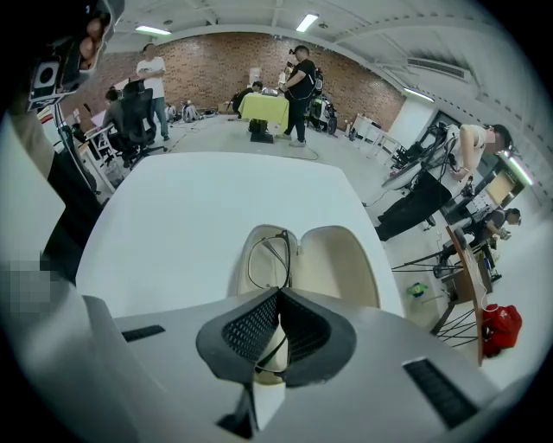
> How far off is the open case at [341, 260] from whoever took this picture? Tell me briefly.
From where the picture was taken, the open case at [341, 260] is about 16.5 cm away.
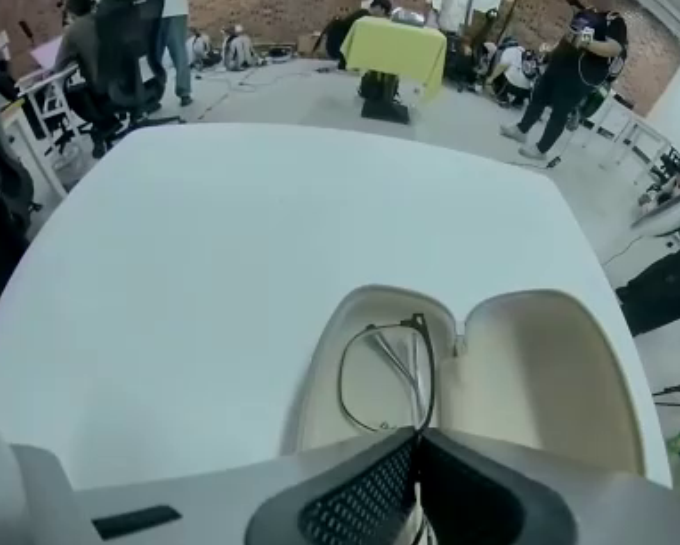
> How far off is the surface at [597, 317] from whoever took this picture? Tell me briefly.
From where the picture was taken, the surface at [597, 317] is about 16.8 cm away.
